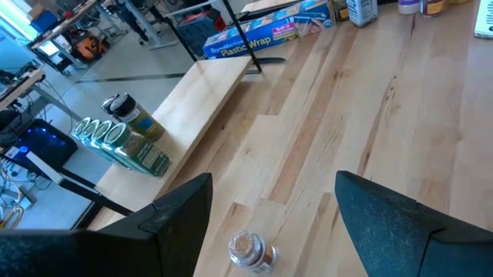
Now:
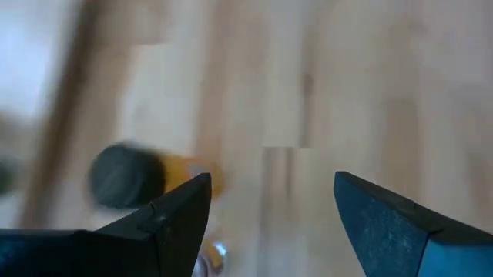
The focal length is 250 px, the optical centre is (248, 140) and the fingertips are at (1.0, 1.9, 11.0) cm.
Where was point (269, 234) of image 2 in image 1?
[310, 254]
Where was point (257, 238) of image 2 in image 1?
[301, 254]
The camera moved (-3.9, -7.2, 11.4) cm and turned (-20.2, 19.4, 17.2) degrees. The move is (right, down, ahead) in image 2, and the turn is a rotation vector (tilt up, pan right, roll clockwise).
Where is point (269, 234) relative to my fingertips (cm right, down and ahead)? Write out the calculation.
Same point in image 1: (310, 254)
Lens distortion: small
Without the rotation = (310, 254) rotated by (20.2, -19.4, -17.2) degrees = (238, 149)
Parallax in y = 149 - 234 = -85 px
Pixels from centre = 149 - 140 = 9 px
Depth = (focal length * move down - pixels from centre * move ahead) / parallax = (250 * (-7.2) - 9 * 11.4) / (-85) = (-1800 - 102.6) / (-85) = -1902.6 / (-85) = 22.4 cm
Right of the camera = (x - centre x) * depth / focal length = (269 - 248) * 22.4 / 250 = 1.9 cm
Down from the camera = (y - centre y) * depth / focal length = (234 - 140) * 22.4 / 250 = 8.4 cm
From the fingertips = (right, down, depth) - fingertips = (1.9, 8.4, 22.4) - (1.0, 1.9, 11.0) = (0.9, 6.5, 11.4) cm
Is that point where the fingertips would close? no
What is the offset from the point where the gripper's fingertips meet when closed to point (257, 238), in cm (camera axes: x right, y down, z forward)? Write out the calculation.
Same point in image 1: (301, 254)
Lens distortion: small
Without the rotation = (301, 254) rotated by (20.2, -19.4, -17.2) degrees = (231, 152)
Parallax in y = 152 - 238 = -86 px
Pixels from centre = 152 - 140 = 12 px
Depth = (focal length * move down - pixels from centre * move ahead) / parallax = (250 * (-7.2) - 12 * 11.4) / (-86) = (-1800 - 136.8) / (-86) = -1936.8 / (-86) = 22.5 cm
Right of the camera = (x - centre x) * depth / focal length = (257 - 248) * 22.5 / 250 = 0.8 cm
Down from the camera = (y - centre y) * depth / focal length = (238 - 140) * 22.5 / 250 = 8.8 cm
From the fingertips = (right, down, depth) - fingertips = (0.8, 8.8, 22.5) - (1.0, 1.9, 11.0) = (-0.2, 6.9, 11.5) cm
Is that point where the fingertips would close? no
